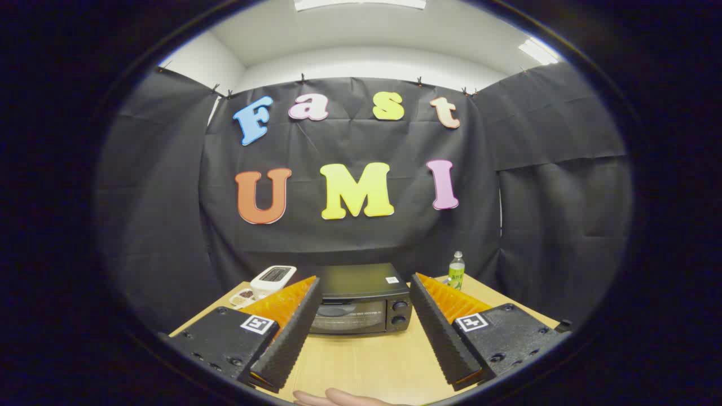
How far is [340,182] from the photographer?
0.816 m

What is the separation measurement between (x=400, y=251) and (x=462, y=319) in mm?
810

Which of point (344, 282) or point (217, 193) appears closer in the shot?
point (344, 282)

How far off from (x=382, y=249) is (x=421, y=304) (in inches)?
29.10

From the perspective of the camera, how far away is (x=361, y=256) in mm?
810

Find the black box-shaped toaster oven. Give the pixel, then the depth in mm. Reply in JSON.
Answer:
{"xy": [361, 301], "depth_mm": 381}

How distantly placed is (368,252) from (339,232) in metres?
0.171

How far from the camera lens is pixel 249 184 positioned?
29.32 inches

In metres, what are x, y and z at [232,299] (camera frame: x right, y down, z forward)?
(-0.531, 0.428, 0.469)

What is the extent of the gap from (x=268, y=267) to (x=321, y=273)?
38.2 cm

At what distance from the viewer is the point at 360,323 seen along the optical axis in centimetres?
38.6

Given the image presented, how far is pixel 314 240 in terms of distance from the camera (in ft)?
2.567

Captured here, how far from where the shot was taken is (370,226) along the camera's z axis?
2.709 ft

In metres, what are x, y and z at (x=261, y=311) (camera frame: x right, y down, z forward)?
(-0.062, 0.072, 0.075)

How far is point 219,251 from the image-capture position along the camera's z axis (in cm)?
67.5

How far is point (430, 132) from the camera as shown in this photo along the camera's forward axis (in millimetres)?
876

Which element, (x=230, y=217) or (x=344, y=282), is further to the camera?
(x=230, y=217)

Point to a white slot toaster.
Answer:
[273, 278]
